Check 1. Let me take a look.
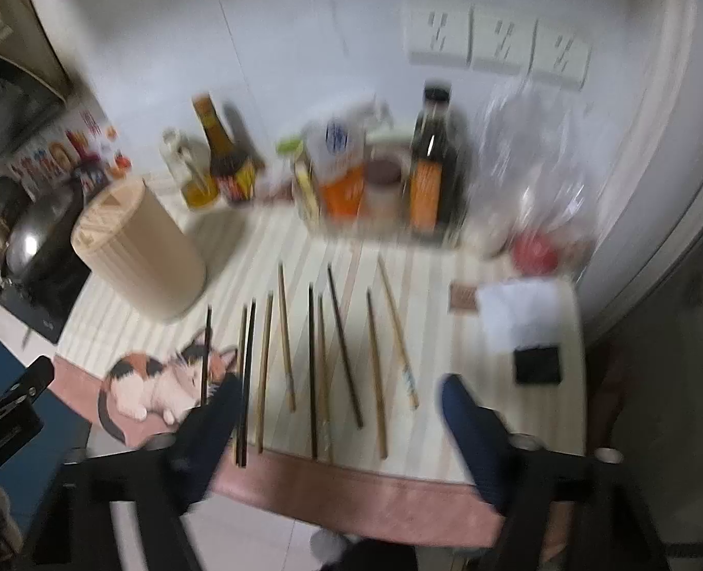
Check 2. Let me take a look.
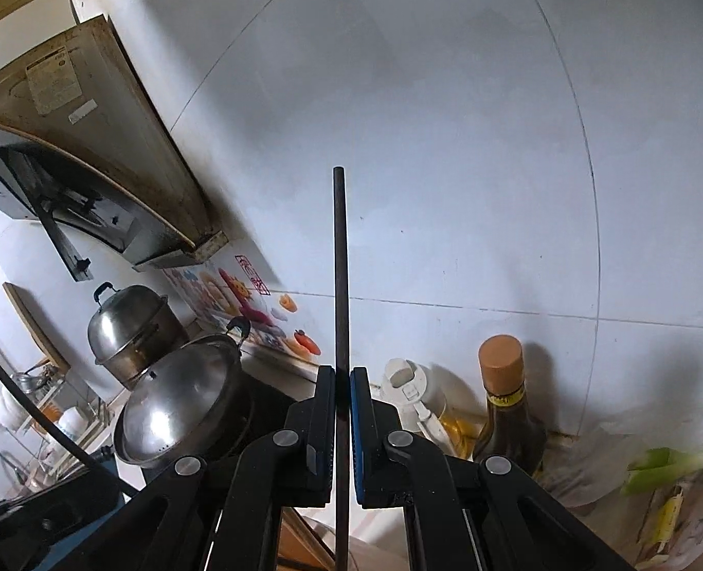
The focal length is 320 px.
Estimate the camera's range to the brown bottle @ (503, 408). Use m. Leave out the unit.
0.209
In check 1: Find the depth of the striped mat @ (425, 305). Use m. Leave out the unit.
0.440
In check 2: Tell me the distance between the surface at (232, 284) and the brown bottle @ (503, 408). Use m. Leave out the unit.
0.514
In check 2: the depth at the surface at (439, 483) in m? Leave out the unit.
0.061
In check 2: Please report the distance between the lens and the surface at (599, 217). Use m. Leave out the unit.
0.140
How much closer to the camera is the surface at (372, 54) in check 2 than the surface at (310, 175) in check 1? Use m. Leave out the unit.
0.269
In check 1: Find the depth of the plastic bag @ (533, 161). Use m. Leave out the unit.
0.352
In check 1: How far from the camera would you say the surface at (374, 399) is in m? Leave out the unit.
0.380
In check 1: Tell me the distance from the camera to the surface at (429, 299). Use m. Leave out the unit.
0.444
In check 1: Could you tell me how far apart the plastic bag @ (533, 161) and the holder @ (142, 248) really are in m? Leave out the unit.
0.538
